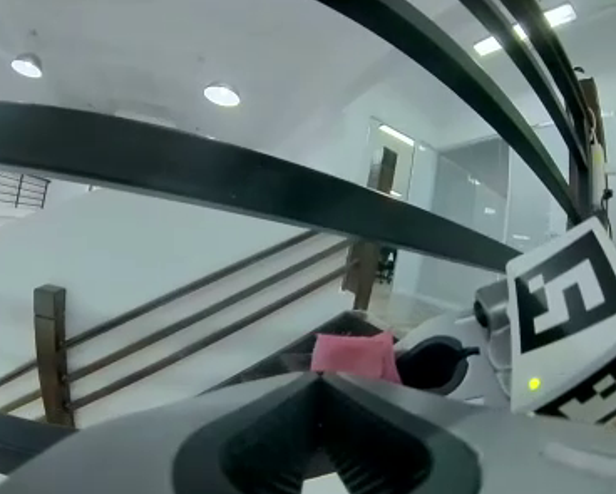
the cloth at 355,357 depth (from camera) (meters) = 0.17
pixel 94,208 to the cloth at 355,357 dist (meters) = 1.53
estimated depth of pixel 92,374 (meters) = 1.12
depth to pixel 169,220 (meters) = 1.28
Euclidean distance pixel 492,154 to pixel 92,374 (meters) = 4.33
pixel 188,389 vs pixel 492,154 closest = pixel 188,389
